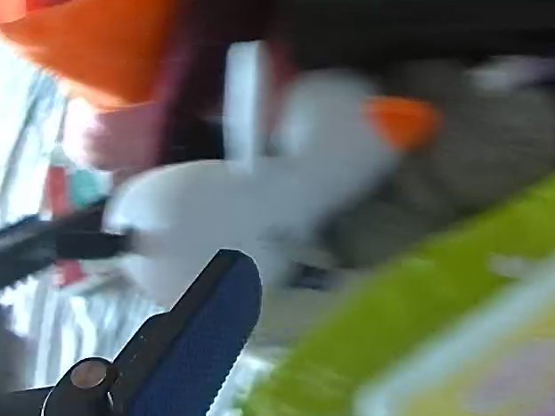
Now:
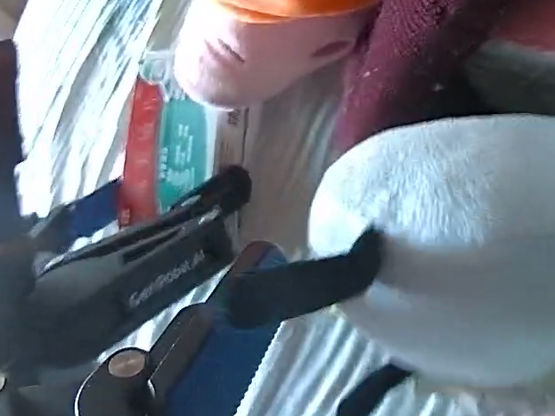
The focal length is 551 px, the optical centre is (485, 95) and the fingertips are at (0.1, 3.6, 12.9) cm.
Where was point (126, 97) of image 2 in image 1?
[44, 177]
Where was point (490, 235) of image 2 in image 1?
[177, 225]
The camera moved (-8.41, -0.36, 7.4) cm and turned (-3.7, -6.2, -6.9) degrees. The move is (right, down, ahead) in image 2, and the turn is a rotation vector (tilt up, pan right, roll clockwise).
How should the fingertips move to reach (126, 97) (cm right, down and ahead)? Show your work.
Same point in image 1: (44, 177)
Lens distortion: too large to triangulate
Depth by eye ≈ 26.0 cm
Right of the camera ≈ -20.0 cm
Down from the camera ≈ 0.1 cm
From the fingertips = (right, down, depth) - fingertips = (-20.0, 0.1, 26.0) - (0.1, 3.6, 12.9) = (-20.1, -3.5, 13.1) cm
If I closed now, would that point be between the fingertips? no
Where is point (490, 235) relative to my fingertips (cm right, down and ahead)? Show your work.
Same point in image 1: (177, 225)
Lens distortion: too large to triangulate
Depth by eye ≈ 8.5 cm
Right of the camera = (x - centre x) × depth / focal length = (490 - 485) × 8.5 / 551 = 0.1 cm
Down from the camera = (y - centre y) × depth / focal length = (235 - 95) × 8.5 / 551 = 2.2 cm
From the fingertips = (right, down, depth) - fingertips = (0.1, 2.2, 8.5) - (0.1, 3.6, 12.9) = (0.0, -1.4, -4.4) cm
If I closed now, would that point be between the fingertips? no
